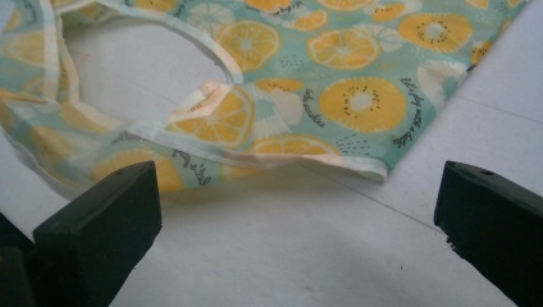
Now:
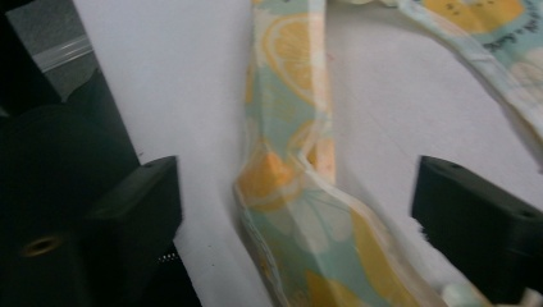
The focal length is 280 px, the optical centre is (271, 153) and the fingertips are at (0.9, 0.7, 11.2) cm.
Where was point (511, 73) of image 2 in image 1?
[188, 23]
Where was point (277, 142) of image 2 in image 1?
[8, 86]
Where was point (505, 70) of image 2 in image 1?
[185, 23]
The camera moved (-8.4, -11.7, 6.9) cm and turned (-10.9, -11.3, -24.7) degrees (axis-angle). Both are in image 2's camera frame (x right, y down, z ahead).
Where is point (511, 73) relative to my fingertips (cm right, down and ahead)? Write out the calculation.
Same point in image 1: (188, 23)
Lens distortion: small
Without the rotation = (188, 23) rotated by (10.9, 11.3, 24.7) degrees = (317, -58)
Shift in x = 317 − 511 = -194 px
Pixels from centre = 317 − 271 = 46 px
Depth = (focal length × move right − pixels from centre × move ahead) ÷ shift = (280 × (-8.4) − 46 × 6.9) ÷ (-194) = (-2352 − 317.4) ÷ (-194) = -2669.4 ÷ (-194) = 13.8 cm
Right of the camera ≈ 12.0 cm
Down from the camera ≈ -4.0 cm
From the fingertips = (right, down, depth) − fingertips = (12.0, -4.0, 13.8) − (0.9, 0.7, 11.2) = (11.1, -4.7, 2.6) cm
Between the fingers? no
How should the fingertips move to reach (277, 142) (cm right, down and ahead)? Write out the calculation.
Same point in image 1: (8, 86)
Lens distortion: small
Without the rotation = (8, 86) rotated by (10.9, 11.3, 24.7) degrees = (134, -49)
Shift in y = -49 − 142 = -191 px
Pixels from centre = -49 − 153 = -202 px
Depth = (focal length × move down − pixels from centre × move ahead) ÷ shift = (280 × (-11.7) − (-202) × 6.9) ÷ (-191) = (-3276 − (-1393.8)) ÷ (-191) = -1882.2 ÷ (-191) = 9.9 cm
Right of the camera = (x − centre x) × depth ÷ focal length = (277 − 271) × 9.9 ÷ 280 = 0.2 cm
Down from the camera = (y − centre y) × depth ÷ focal length = (142 − 153) × 9.9 ÷ 280 = -0.4 cm
From the fingertips = (right, down, depth) − fingertips = (0.2, -0.4, 9.9) − (0.9, 0.7, 11.2) = (-0.7, -1.1, -1.3) cm
Between the fingers? maybe
